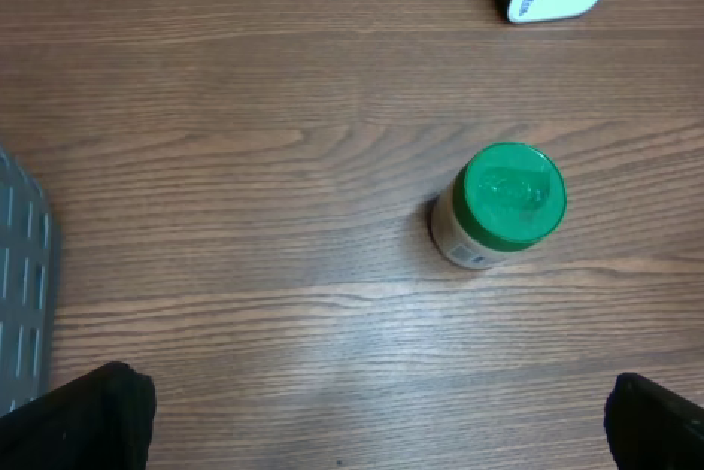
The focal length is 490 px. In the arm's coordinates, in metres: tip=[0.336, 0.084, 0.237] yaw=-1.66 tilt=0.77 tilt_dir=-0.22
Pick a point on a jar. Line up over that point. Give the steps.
Jar: pixel (503, 202)
Where the gripper would land: (328, 377)
Error right in the image ~ 0.096 m
Error up in the image ~ 0.100 m
Image right, in the arm's axes = (cos(yaw), sin(yaw)) = (cos(-1.66), sin(-1.66)) = (-0.089, -0.996)
Image up, in the arm's axes = (-sin(yaw), cos(yaw)) = (0.996, -0.089)
Move = error right * image right + error up * image up = 0.096 * (-0.089, -0.996) + 0.100 * (0.996, -0.089) = (0.091, -0.105) m
New position = tip + move = (0.336, 0.084) + (0.091, -0.105) = (0.427, -0.021) m
Length of the move = sqrt(0.091**2 + (-0.105)**2) = 0.139 m
Lined up to begin with (within 0.02 m)? 0.139 >= 0.02, so no
